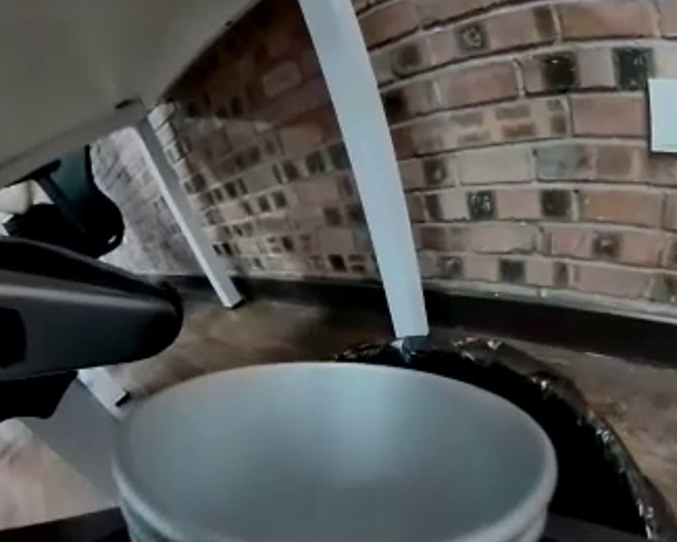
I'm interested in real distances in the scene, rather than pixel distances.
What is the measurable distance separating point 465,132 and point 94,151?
5.553ft

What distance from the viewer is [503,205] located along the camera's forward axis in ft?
1.49

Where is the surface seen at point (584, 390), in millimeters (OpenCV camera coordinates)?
(380, 165, 384)

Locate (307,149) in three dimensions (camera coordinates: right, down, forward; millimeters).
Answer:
(-61, -244, 633)

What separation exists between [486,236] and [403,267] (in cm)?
14.5

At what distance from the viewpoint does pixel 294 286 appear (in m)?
0.89

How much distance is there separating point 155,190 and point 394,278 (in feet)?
3.47

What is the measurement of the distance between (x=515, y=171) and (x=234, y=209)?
72.4 centimetres

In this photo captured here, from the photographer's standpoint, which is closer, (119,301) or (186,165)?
(119,301)

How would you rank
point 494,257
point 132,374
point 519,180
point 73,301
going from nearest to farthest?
point 73,301, point 519,180, point 494,257, point 132,374

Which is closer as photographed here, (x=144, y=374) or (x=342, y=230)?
(x=342, y=230)

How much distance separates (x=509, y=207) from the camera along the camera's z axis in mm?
447

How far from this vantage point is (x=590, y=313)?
41.8 cm

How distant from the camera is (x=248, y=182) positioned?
2.618ft

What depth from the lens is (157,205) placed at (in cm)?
120.5

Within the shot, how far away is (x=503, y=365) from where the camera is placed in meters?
0.15

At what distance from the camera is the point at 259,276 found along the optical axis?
1000 mm

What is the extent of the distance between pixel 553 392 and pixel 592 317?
418mm

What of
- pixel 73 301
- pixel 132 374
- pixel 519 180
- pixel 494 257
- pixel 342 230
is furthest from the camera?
pixel 132 374

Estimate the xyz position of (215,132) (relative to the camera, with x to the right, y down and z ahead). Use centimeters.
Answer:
(-30.7, -36.1, 77.6)

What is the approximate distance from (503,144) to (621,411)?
0.42m

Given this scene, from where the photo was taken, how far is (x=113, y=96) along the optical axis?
58.4 cm

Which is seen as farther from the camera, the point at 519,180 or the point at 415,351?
the point at 519,180
